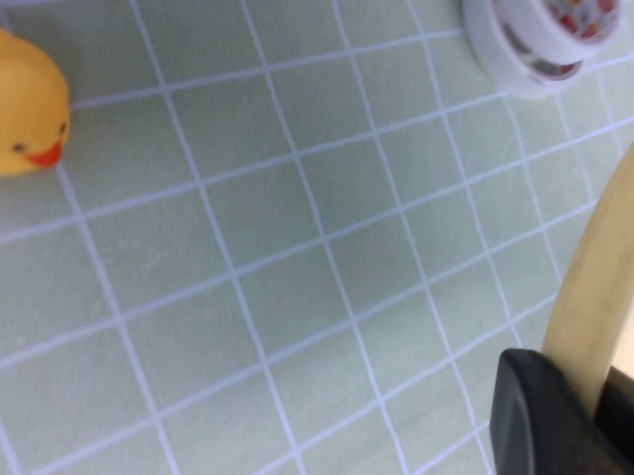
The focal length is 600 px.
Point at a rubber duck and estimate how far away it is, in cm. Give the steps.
Position in the image: (30, 104)
Edge pixels: (35, 47), (35, 170)
Size in pixels = 170 - 47 = 123 px
Physical size: about 4.4 cm
Distance = focal length * physical size / size in pixels = 600 * 4.4 / 123 = 21.5 cm
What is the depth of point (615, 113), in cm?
40.2
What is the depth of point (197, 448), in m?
0.234
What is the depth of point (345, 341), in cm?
27.3
